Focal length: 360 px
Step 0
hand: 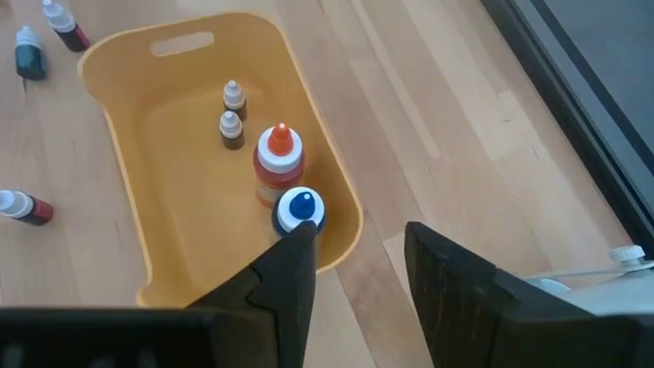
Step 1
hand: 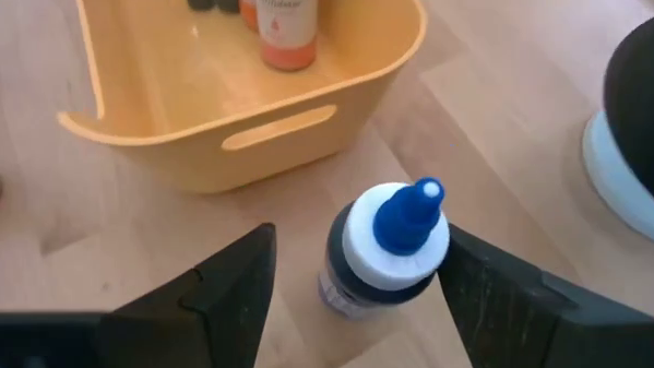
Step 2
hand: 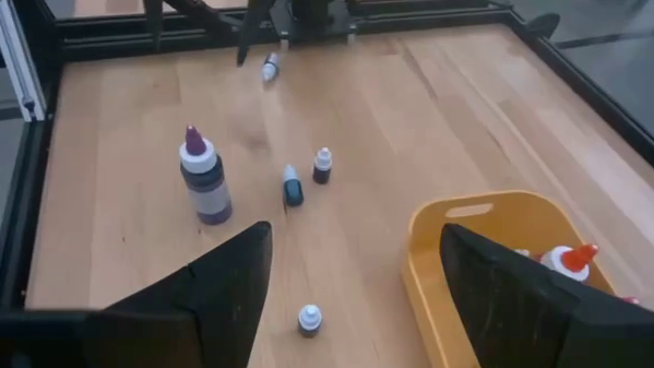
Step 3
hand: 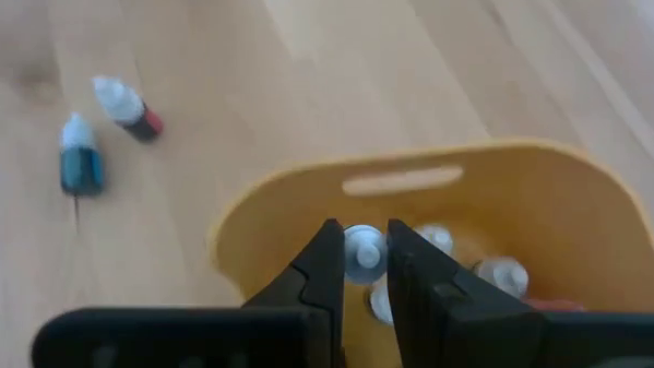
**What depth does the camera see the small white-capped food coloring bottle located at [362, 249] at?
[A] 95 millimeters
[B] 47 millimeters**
A

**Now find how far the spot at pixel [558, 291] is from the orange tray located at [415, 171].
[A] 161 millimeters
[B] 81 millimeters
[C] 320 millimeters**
B

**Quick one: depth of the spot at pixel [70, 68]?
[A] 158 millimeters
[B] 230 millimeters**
B

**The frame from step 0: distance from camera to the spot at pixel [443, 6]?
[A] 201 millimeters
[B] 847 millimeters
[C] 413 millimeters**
C

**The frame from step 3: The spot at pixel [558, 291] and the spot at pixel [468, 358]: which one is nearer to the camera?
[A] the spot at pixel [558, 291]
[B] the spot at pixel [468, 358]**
B

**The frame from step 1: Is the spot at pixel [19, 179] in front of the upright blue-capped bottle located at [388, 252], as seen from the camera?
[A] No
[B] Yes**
A

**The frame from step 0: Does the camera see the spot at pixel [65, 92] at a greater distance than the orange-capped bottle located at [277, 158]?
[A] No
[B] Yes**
B

